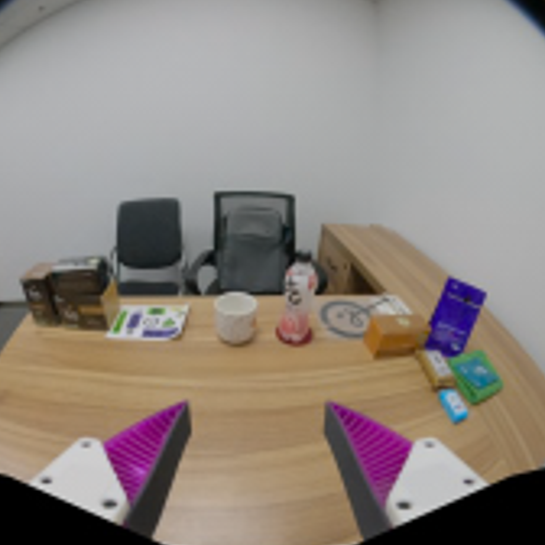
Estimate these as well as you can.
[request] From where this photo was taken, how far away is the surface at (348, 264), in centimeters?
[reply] 122
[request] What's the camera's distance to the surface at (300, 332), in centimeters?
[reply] 62
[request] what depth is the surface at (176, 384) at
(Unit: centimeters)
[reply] 49
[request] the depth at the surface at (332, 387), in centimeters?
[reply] 52
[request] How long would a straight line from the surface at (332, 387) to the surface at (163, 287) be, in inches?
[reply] 47
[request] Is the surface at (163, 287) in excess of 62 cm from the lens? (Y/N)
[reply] Y.
